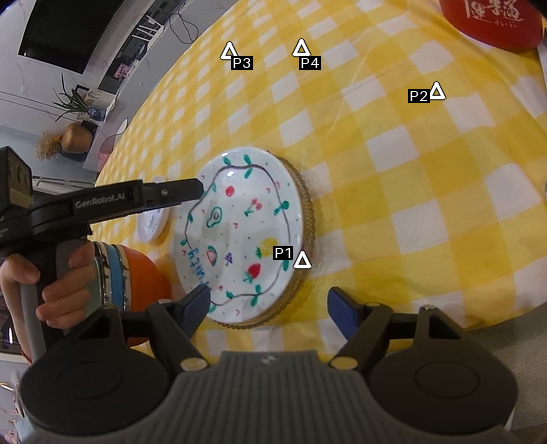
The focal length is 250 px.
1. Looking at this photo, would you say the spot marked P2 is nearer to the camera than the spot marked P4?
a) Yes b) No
a)
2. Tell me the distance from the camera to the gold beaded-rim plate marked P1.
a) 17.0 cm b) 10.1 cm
a)
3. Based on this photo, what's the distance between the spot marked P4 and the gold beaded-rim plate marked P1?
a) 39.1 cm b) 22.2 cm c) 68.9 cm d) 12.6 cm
b)
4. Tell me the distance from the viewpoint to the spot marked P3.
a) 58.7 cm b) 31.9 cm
b)
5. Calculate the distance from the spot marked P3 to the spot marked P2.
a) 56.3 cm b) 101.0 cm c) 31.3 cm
c)
